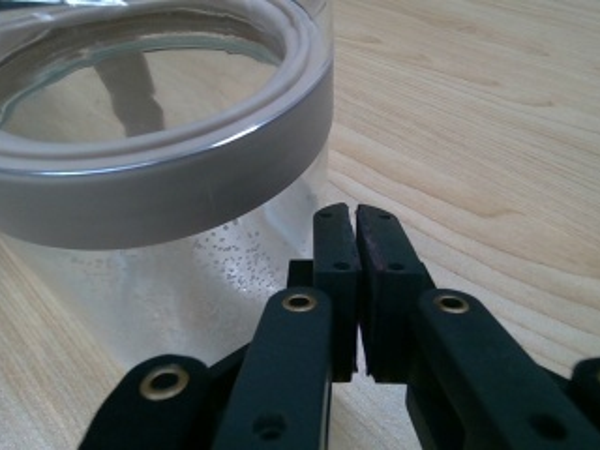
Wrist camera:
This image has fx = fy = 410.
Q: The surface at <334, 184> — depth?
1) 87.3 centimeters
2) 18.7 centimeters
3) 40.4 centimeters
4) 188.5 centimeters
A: 2
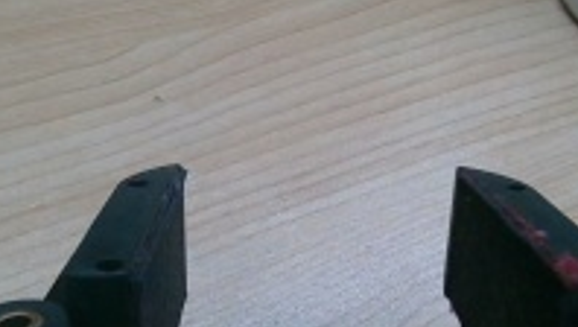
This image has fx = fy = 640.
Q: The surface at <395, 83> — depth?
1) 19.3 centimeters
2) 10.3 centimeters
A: 1
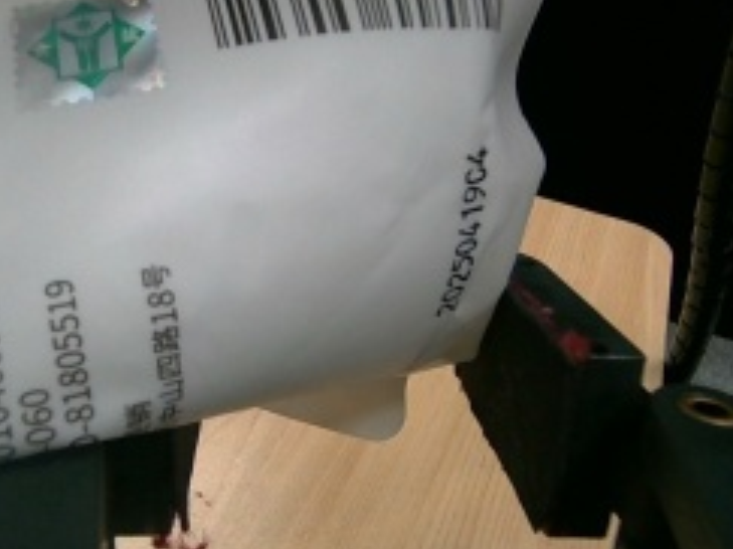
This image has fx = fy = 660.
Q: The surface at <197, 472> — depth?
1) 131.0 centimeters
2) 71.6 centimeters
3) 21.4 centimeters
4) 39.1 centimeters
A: 3
